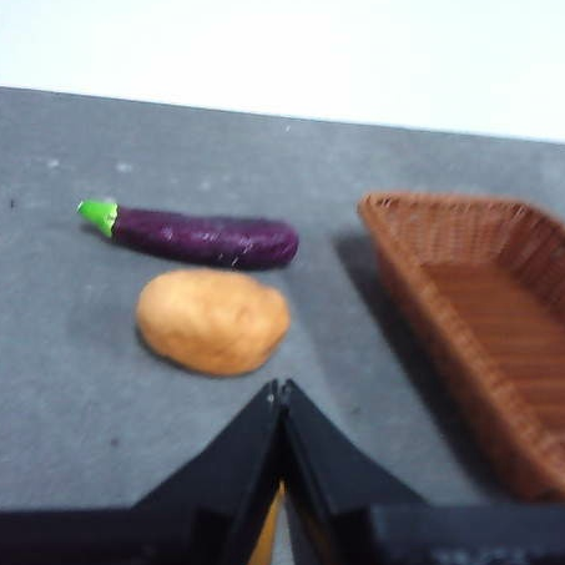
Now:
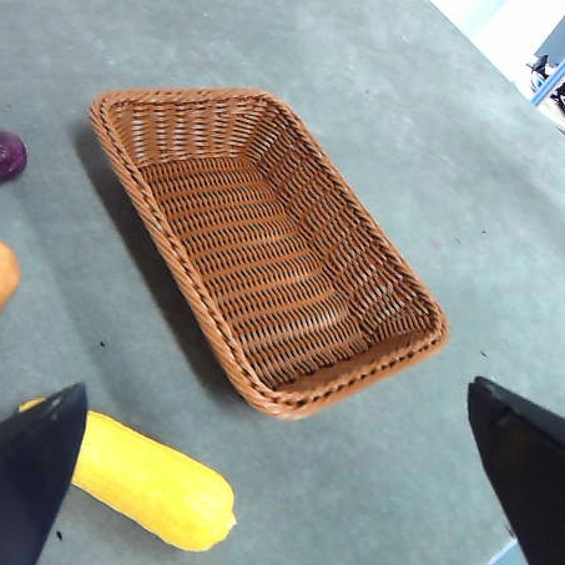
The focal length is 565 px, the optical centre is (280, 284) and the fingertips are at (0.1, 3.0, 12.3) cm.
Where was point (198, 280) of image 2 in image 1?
[473, 336]
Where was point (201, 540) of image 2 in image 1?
out of view
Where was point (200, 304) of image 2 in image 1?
[474, 363]
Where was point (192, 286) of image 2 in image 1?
[464, 344]
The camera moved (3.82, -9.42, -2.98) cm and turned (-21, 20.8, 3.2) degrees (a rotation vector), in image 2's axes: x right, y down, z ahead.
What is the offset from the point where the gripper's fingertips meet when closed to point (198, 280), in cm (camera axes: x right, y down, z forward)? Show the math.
Same point in image 1: (473, 336)
Lens distortion: small
Without the rotation = (473, 336) rotated by (21, -20.8, -3.2) degrees = (258, 120)
Disparity in y = 120 - 280 = -160 px
Pixels from centre = 120 - 284 = -164 px
Depth = (focal length * move down - pixels from centre * move ahead) / disparity = (565 * (-9.42) - (-164) * (-2.98)) / (-160) = (-5322.3 - 488.72) / (-160) = -5811.02 / (-160) = 36.3 cm
Right of the camera = (x - centre x) * depth / focal length = (198 - 280) * 36.3 / 565 = -5.3 cm
Down from the camera = (y - centre y) * depth / focal length = (280 - 284) * 36.3 / 565 = -0.3 cm
From the fingertips = (right, down, depth) - fingertips = (-5.3, -0.3, 36.3) - (0.1, 3.0, 12.3) = (-5.4, -3.3, 24.0) cm
Would the fingertips close on that exact spot? no
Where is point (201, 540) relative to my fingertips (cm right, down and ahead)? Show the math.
Same point in image 1: out of view, so can't triangulate
Depth: about 30.8 cm
Right of the camera = (x - centre x) * depth / focal length = (201 - 280) * 30.8 / 565 = -4.3 cm
Down from the camera = (y - centre y) * depth / focal length = (540 - 284) * 30.8 / 565 = 14.0 cm
From the fingertips = (right, down, depth) - fingertips = (-4.3, 14.0, 30.8) - (0.1, 3.0, 12.3) = (-4.4, 11.0, 18.5) cm
Would the fingertips close on that exact spot? no
